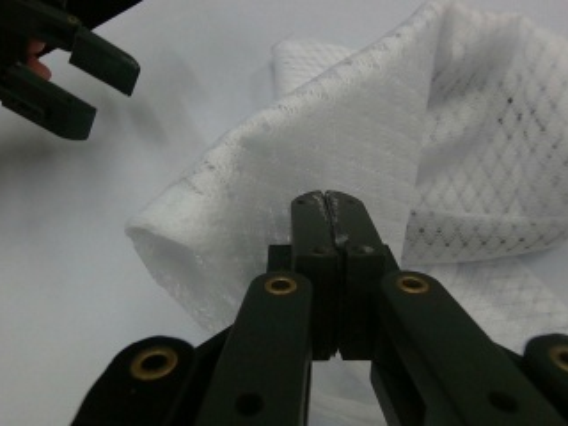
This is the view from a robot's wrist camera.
Is the distance from the camera to the surface at (345,41) greater than the distance to the surface at (235,212)? True or false?
Answer: True.
Which lies at the greater depth: the surface at (533,258) or the surface at (45,155)? Reply in plain English.
Answer: For the surface at (533,258) versus the surface at (45,155), the deeper object is the surface at (45,155).
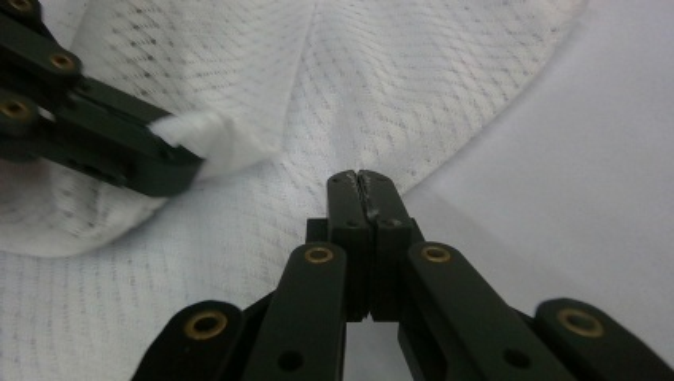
Is the distance from the camera to the surface at (307,273) greater than the distance to the surface at (480,227)? True or false?
Answer: False.
